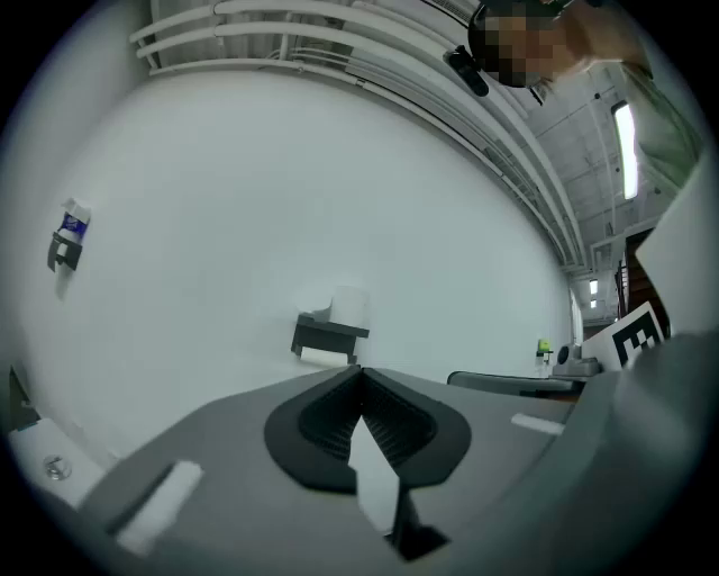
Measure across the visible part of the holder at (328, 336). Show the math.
True size ≈ 16.7 cm
Edges: (295, 332), (353, 348)
Size in pixels = sqrt((353 - 295)^2 + (348 - 332)^2) = 60 px
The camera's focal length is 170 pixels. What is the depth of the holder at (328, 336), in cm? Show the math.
Distance = focal length * true size / size in pixels = 170 * 16.7 / 60 = 47.3 cm
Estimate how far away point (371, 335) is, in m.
0.50
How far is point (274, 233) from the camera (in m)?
0.46
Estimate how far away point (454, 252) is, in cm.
69.8
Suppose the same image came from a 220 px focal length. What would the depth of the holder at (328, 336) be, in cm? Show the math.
Distance = focal length * true size / size in pixels = 220 * 16.7 / 60 = 61.2 cm
